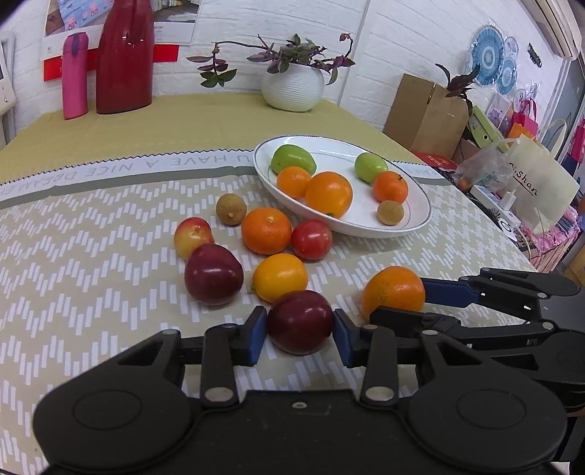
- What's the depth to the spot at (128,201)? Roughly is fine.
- 9 inches
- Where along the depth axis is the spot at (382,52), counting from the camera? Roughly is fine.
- 26 inches
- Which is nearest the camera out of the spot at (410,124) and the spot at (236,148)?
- The spot at (236,148)
